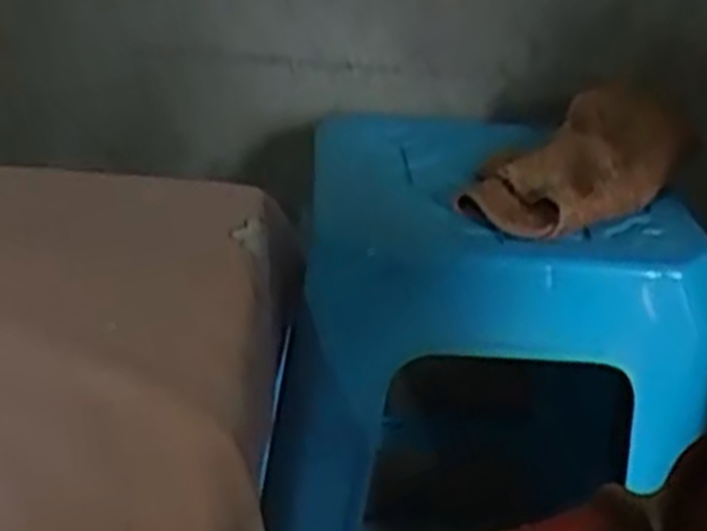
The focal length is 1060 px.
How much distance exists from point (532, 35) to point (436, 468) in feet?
1.546

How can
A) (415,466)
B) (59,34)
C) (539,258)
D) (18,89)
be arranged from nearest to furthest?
(539,258) < (59,34) < (18,89) < (415,466)

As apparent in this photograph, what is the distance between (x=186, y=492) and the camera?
412 mm

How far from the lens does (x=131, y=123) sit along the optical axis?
100.8 centimetres

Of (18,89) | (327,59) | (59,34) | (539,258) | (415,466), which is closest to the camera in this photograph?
(539,258)

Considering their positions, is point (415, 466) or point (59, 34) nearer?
point (59, 34)

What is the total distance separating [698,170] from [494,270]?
30.1 cm

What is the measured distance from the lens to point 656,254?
71.3 centimetres

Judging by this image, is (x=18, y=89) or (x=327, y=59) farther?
(x=327, y=59)

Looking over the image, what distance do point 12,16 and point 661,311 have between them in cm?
48.3

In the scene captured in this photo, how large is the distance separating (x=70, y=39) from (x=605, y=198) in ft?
1.339

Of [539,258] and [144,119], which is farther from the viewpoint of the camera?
[144,119]

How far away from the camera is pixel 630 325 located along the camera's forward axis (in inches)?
27.82

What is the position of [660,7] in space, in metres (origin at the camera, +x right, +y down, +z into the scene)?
(0.271, -0.228, 0.931)

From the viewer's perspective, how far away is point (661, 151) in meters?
0.767

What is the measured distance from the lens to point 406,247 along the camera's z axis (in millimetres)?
691

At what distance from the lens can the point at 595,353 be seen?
71.0 cm

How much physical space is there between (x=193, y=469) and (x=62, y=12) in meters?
0.428

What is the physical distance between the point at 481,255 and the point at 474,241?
0.018 meters

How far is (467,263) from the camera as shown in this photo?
26.74 inches

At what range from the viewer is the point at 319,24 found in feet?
3.032

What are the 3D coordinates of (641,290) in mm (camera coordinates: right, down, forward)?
(192, 17, 701)

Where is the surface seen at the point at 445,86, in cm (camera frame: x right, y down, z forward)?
(8.4, -16.4, 97.1)
